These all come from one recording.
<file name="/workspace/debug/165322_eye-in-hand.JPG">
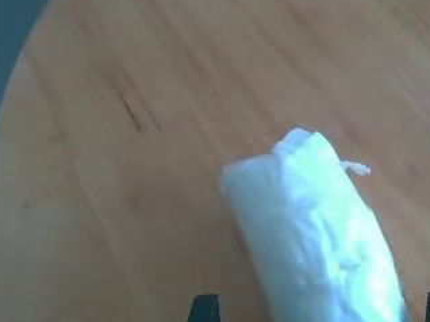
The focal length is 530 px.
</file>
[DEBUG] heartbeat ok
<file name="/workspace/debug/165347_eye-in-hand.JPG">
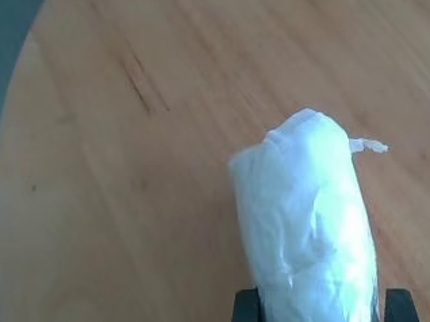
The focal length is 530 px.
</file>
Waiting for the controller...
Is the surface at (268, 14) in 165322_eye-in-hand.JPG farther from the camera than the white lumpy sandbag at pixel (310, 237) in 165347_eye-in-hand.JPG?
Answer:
yes
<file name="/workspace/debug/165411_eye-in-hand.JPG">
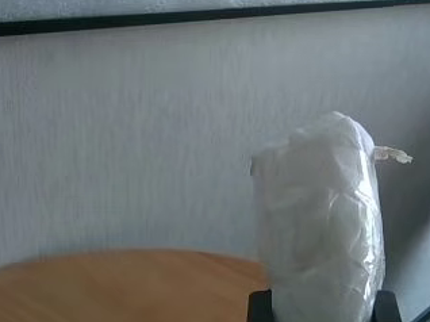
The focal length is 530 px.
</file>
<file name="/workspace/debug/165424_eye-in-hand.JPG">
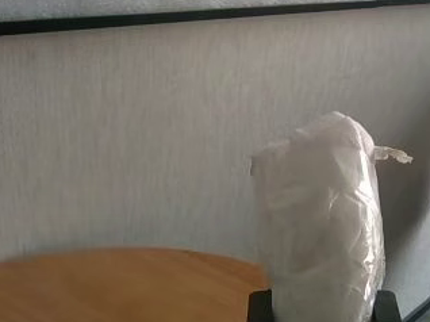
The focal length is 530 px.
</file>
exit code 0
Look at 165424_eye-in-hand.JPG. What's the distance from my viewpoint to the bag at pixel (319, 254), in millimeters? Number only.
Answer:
163
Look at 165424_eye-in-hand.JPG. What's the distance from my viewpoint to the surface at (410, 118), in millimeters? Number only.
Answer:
1062
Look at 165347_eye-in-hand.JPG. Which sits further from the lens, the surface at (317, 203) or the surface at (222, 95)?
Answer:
surface at (222, 95)
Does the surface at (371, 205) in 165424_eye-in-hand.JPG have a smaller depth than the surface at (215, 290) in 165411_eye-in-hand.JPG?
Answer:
yes
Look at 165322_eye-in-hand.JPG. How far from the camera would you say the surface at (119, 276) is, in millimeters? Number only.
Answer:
227
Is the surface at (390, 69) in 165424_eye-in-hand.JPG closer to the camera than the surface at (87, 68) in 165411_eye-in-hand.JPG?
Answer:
no
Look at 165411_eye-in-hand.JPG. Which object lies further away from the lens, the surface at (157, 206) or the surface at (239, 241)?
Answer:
surface at (239, 241)
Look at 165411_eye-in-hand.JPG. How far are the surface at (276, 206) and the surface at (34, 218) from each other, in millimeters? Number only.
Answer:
441
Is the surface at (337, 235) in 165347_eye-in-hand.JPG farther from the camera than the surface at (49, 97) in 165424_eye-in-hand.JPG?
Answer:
no
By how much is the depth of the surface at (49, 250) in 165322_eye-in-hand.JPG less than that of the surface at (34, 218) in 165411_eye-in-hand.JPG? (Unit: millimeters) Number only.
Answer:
326
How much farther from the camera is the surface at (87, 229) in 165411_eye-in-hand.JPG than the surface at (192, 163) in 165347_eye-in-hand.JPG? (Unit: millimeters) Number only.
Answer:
370
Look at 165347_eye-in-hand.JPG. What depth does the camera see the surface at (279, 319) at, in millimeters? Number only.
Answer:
162
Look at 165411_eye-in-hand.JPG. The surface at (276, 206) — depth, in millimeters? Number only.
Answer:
174
